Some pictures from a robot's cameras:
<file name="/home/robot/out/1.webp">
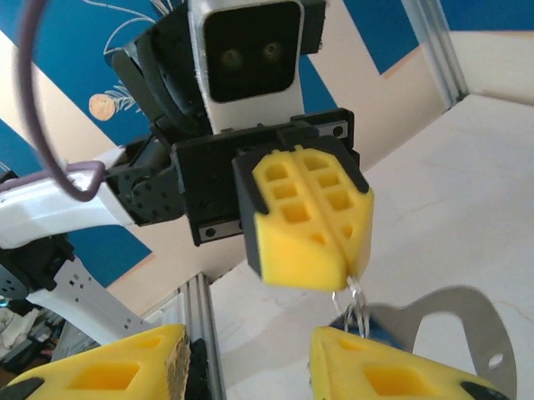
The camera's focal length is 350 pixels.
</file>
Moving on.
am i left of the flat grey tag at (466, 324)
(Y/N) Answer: Y.
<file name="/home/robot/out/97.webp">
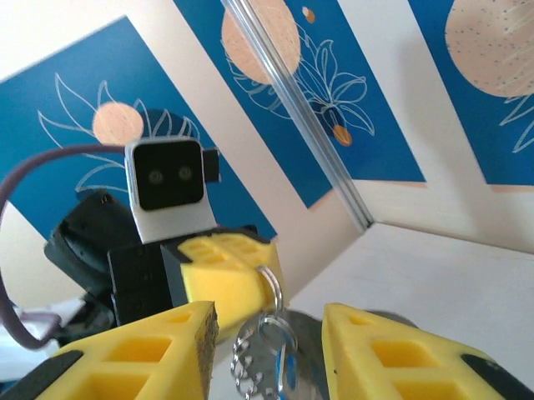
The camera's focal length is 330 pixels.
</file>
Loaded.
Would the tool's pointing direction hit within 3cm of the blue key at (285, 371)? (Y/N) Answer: N.
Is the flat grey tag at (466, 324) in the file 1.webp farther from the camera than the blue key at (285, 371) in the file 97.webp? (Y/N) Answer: Y.
